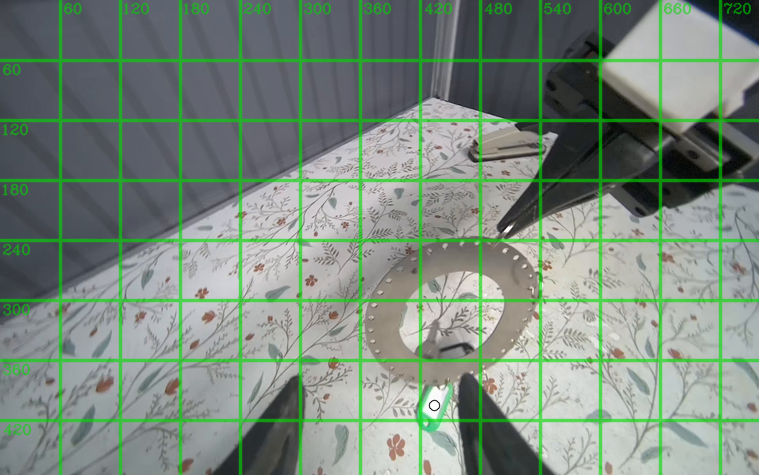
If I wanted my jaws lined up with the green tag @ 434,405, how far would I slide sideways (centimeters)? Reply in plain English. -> Close to 5.4 centimeters right.
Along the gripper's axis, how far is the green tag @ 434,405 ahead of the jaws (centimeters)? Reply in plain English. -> 9.7 centimeters in the pointing direction.
